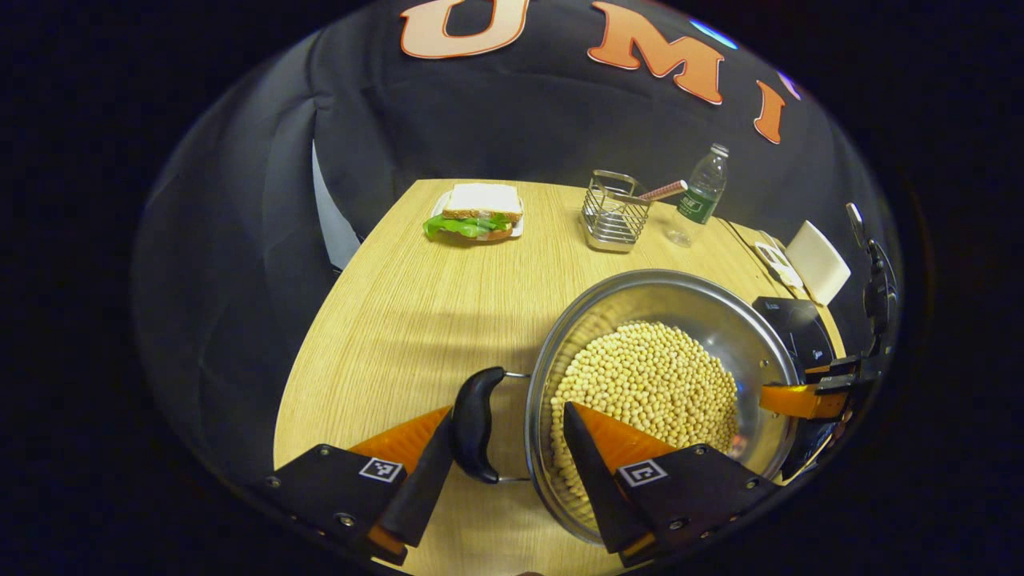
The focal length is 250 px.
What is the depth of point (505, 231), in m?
0.326
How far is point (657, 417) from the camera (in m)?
0.168
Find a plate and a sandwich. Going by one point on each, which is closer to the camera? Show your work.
Plate: at (517, 233), depth: about 35.0 cm
Sandwich: at (482, 213), depth: about 31.7 cm
Depths: 31.7 < 35.0
Answer: sandwich
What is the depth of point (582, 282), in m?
0.303
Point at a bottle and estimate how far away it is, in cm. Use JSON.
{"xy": [706, 186], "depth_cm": 29.4}
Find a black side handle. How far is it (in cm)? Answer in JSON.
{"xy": [470, 410], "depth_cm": 12.5}
